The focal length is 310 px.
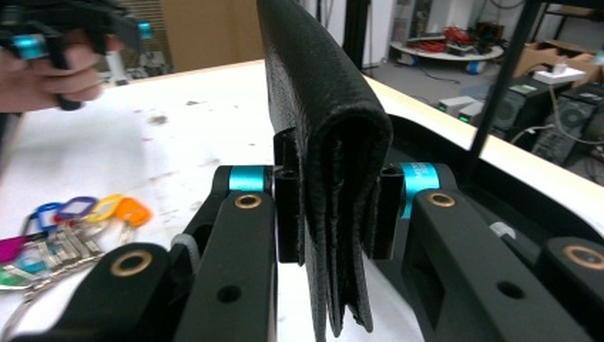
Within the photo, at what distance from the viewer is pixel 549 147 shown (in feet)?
4.675

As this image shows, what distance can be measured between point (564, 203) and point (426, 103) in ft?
6.312

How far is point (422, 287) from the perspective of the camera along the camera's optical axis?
0.075 meters

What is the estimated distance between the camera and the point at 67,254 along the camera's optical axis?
0.233 meters

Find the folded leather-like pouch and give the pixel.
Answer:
[328, 143]

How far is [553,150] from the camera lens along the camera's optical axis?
4.640 ft

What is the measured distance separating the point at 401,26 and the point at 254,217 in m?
3.144

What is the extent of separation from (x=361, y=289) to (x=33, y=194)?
35.4 cm

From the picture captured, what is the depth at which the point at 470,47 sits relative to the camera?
2.642 m

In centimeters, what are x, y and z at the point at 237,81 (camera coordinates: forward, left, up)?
(56.2, 11.7, 16.1)

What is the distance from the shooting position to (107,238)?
0.257 meters

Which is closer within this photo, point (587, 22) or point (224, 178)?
point (224, 178)

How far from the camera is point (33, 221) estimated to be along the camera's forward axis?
0.874ft

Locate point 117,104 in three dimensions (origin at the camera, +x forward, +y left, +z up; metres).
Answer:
(0.480, 0.288, 0.103)

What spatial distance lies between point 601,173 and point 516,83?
590mm

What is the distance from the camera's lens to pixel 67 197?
0.301 meters

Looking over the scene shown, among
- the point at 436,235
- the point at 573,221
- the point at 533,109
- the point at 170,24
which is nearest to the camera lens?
the point at 436,235

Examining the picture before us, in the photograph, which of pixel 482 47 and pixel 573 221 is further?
pixel 482 47
